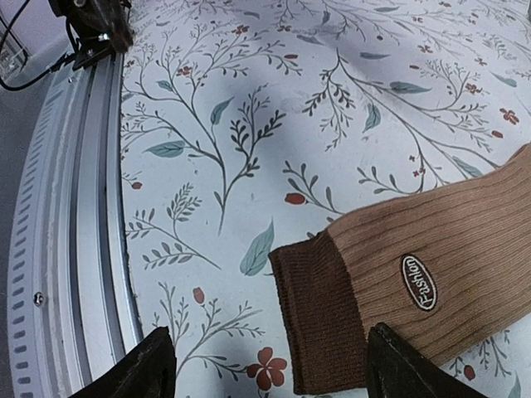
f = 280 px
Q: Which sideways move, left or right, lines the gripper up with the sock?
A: right
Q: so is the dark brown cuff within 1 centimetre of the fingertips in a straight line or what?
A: Nope
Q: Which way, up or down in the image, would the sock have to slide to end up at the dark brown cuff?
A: down
